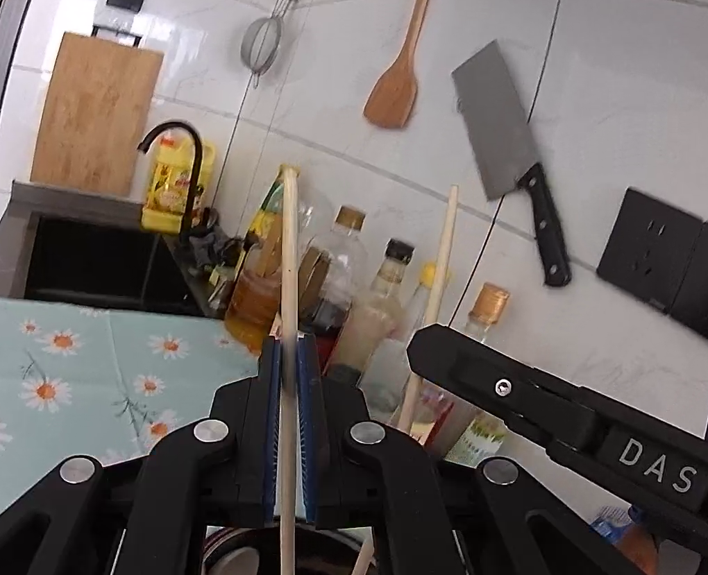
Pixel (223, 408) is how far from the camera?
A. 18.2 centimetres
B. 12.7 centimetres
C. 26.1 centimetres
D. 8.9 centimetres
D.
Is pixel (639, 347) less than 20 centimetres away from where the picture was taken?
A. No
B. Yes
A.
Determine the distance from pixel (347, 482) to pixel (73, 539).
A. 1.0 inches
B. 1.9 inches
B.
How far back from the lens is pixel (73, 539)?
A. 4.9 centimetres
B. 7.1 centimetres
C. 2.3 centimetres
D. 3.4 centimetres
A.
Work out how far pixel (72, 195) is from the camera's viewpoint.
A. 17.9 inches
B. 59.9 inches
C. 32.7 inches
C.
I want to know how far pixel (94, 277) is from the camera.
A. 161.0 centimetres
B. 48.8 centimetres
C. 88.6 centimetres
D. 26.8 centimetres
C.
